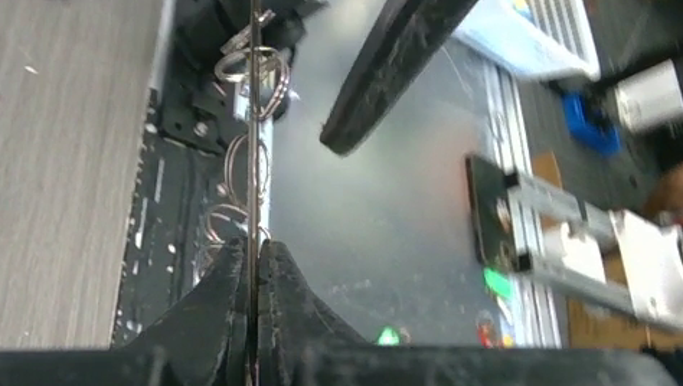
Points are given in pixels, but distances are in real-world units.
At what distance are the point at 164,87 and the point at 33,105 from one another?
11.7 centimetres

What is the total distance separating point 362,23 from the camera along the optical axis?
766 mm

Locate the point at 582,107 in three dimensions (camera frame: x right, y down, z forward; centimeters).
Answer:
(109.5, -39.7, 299.8)

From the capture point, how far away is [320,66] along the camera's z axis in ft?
2.230

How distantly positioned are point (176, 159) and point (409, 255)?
28.6 centimetres

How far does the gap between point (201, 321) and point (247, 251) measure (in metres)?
0.038

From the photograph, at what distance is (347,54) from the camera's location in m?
0.726

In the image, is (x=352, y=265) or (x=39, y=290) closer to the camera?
(x=39, y=290)

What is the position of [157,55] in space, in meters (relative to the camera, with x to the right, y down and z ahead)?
(-0.161, -0.121, 0.528)

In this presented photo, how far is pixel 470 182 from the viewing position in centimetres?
79.4

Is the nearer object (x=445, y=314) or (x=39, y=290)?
(x=39, y=290)

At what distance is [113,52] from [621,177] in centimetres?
307.8

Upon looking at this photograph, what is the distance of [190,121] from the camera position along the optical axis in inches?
20.51

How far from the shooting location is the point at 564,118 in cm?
291.9

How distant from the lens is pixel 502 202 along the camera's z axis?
812 millimetres

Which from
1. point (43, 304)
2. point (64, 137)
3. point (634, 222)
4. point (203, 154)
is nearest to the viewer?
point (43, 304)

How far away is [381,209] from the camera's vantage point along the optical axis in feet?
2.201

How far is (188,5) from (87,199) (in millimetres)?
222

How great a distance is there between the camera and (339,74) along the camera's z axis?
0.701 metres

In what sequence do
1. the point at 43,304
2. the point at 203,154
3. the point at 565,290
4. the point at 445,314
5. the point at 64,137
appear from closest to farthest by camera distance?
the point at 43,304, the point at 64,137, the point at 203,154, the point at 445,314, the point at 565,290

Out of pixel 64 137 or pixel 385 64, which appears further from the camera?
pixel 64 137

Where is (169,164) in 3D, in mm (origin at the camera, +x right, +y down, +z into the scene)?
(-142, -23, 500)

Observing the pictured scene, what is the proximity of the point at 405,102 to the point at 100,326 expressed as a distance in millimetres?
473
